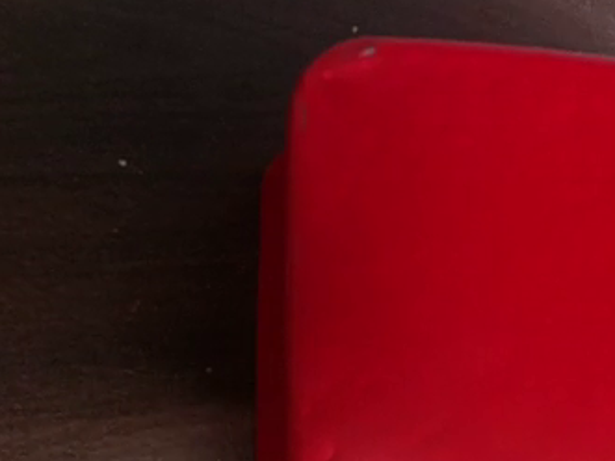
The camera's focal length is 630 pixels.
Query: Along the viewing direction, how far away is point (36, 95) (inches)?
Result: 9.1 in
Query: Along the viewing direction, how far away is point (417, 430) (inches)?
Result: 5.5 in
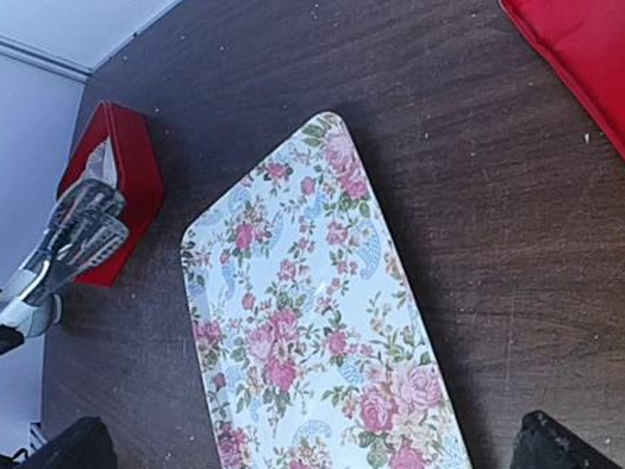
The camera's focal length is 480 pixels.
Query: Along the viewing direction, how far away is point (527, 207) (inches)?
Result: 9.7 in
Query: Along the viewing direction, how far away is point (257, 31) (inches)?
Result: 17.9 in
